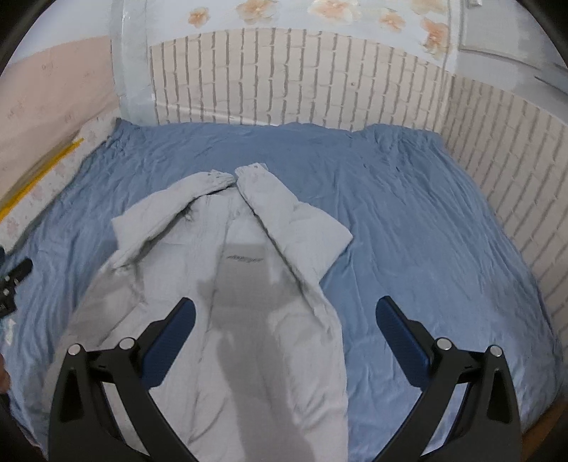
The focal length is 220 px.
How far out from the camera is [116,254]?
0.346 meters

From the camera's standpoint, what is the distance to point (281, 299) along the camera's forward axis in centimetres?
40.9

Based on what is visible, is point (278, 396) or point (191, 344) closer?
point (278, 396)

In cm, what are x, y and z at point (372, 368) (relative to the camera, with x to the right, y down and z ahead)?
(16.3, 24.7, 32.2)

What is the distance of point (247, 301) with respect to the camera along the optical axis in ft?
1.275

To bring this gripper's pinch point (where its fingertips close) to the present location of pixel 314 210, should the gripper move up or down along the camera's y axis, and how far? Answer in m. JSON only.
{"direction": "up", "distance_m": 0.096}

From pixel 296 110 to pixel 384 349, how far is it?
1.184m

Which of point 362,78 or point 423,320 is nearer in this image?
point 423,320

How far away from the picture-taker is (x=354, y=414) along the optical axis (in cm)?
26.0

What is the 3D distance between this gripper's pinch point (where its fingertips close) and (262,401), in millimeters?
246

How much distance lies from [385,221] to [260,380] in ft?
1.794

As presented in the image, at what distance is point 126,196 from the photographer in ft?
2.009

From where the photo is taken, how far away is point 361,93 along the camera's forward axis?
97.0 centimetres

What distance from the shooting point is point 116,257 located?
34.2 centimetres

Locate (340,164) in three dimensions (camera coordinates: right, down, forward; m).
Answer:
(0.226, -0.282, 0.826)

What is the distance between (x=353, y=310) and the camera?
41.4 cm

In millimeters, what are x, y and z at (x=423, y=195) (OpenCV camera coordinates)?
(550, -155, 721)

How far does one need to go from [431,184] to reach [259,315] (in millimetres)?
838

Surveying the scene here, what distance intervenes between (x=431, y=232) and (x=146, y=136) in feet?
4.681

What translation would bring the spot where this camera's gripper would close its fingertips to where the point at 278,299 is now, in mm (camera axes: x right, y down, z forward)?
(-12, 89, 279)

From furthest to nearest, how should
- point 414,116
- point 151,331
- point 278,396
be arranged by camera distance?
point 414,116 > point 278,396 > point 151,331

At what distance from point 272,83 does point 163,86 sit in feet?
2.157

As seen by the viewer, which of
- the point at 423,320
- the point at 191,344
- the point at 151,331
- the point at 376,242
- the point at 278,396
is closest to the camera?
the point at 151,331

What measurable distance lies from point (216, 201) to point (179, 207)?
104 mm

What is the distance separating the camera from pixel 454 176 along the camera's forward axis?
0.767 meters

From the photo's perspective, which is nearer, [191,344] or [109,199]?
[191,344]

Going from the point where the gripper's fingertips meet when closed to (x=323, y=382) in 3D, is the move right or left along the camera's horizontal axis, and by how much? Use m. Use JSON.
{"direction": "right", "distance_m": 0.060}
